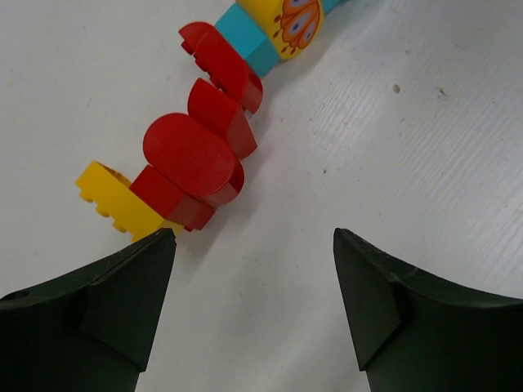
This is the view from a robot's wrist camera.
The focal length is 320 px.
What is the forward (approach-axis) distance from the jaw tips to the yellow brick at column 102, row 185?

about 4.8 cm

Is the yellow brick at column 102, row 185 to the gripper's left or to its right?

left

